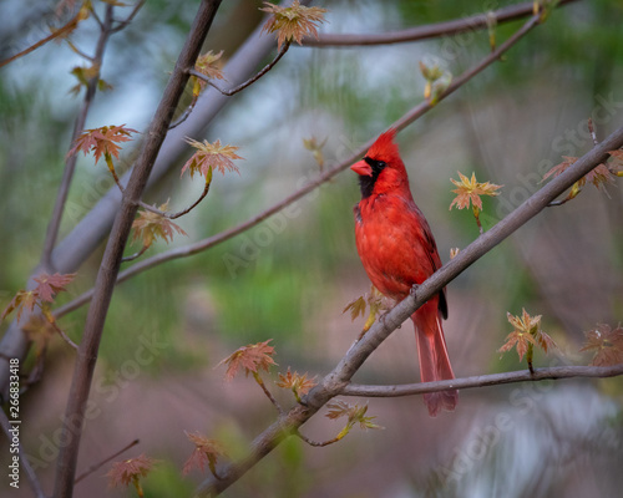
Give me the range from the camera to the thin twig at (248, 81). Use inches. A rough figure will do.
Its depth is about 32 inches.
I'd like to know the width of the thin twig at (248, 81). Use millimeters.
About 4 millimeters, judging by the image.
